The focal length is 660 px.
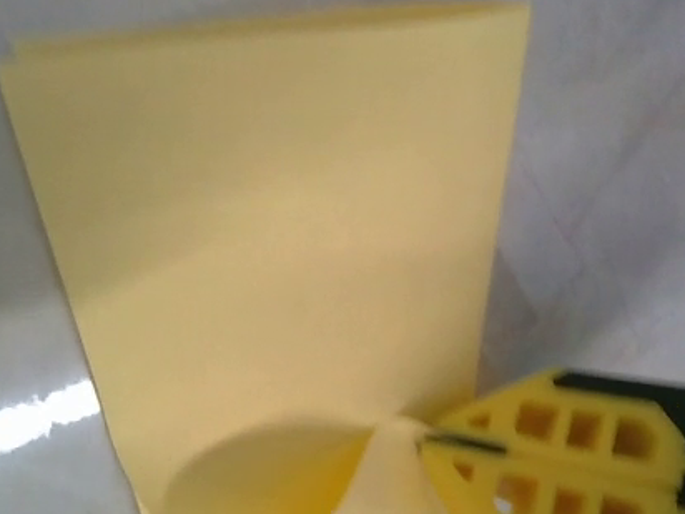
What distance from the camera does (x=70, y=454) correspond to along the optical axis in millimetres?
118

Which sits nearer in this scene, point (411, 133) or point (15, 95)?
point (15, 95)

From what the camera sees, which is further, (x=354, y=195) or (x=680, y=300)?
(x=680, y=300)

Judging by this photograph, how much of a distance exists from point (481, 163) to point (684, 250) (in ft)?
0.404

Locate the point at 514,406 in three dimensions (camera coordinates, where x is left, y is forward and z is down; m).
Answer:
(-0.044, 0.162, 0.038)

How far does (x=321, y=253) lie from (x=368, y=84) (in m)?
0.035

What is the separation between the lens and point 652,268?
22.4 centimetres

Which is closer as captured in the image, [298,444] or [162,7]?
[162,7]

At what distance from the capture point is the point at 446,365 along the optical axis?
0.568ft

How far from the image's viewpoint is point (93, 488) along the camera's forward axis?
123 mm

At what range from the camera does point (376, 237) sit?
143 millimetres

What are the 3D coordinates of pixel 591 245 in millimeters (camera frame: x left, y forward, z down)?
(-75, 195, -3)

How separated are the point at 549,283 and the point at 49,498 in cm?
13.9

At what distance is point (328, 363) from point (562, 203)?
81 mm

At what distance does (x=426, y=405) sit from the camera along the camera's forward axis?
0.174 metres

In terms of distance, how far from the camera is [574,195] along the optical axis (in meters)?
0.181

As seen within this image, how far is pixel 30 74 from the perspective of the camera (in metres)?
0.095
